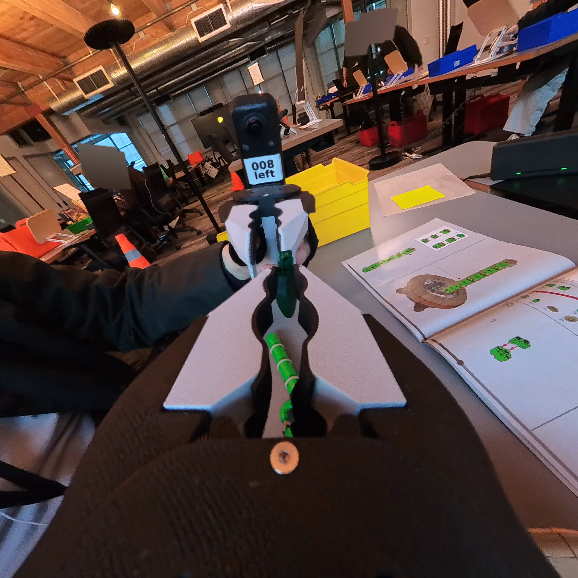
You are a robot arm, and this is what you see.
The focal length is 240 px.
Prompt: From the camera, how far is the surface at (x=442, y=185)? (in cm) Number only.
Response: 49.4

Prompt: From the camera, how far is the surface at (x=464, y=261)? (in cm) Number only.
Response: 30.6

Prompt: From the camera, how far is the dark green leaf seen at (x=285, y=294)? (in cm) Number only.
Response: 14.7

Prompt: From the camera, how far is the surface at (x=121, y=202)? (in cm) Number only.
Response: 294.4

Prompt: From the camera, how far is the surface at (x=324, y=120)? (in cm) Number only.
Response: 174.7

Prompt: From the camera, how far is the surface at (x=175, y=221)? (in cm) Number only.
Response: 400.0

